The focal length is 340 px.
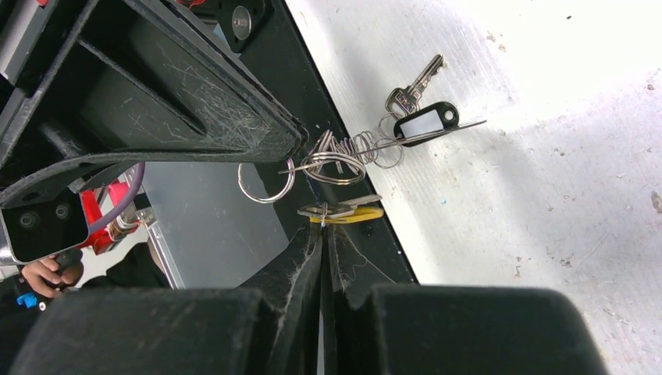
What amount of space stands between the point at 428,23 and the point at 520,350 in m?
0.225

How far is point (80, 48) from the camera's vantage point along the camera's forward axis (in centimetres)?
11.3

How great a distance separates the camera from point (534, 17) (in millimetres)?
178

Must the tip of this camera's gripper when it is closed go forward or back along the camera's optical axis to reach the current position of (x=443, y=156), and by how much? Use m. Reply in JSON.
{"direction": "forward", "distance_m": 0.083}

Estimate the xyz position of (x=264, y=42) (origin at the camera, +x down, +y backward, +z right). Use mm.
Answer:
(-137, -320, -61)

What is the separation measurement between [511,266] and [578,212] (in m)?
0.054

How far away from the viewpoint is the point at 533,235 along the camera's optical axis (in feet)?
0.678

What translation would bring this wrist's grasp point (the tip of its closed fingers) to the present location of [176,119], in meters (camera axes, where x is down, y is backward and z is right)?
(-0.043, 0.024, -0.054)

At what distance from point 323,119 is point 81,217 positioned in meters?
0.189

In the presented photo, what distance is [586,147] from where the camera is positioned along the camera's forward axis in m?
0.177

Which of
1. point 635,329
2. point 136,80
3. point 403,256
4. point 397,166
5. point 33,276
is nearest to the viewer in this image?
point 136,80

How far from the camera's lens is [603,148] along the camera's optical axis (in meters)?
0.173

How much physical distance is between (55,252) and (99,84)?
0.112 m

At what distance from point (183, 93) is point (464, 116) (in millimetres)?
168

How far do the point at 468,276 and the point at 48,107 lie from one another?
0.255m

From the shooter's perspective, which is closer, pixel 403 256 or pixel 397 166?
pixel 397 166

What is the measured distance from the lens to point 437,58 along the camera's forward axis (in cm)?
21.8

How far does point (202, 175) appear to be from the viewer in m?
0.474

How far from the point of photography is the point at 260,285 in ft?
0.255

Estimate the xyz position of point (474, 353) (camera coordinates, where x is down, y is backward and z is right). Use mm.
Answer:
(15, -30, 13)

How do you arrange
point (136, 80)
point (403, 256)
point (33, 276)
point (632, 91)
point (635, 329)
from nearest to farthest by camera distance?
point (136, 80) → point (632, 91) → point (635, 329) → point (403, 256) → point (33, 276)

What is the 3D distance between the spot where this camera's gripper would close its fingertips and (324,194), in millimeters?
168

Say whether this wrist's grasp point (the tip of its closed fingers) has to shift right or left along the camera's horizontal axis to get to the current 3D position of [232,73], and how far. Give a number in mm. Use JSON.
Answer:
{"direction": "left", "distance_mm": 31}

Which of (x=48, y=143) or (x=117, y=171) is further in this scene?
(x=117, y=171)

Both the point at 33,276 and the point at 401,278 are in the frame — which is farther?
the point at 33,276

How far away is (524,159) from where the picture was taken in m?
0.199

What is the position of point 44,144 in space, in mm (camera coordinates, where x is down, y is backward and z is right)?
(-16, -130, -111)
